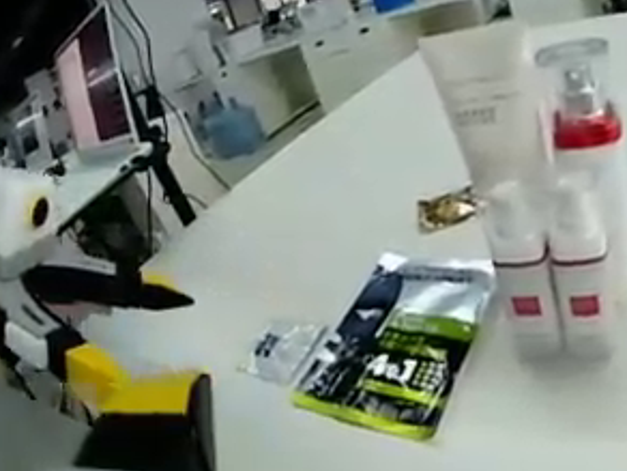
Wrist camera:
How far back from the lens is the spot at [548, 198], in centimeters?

18.4

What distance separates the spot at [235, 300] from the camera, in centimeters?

45.2

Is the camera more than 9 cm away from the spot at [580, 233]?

yes

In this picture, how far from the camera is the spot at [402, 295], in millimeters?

339

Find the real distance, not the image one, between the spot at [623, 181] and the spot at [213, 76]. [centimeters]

402.6

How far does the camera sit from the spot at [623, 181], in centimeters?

19.2

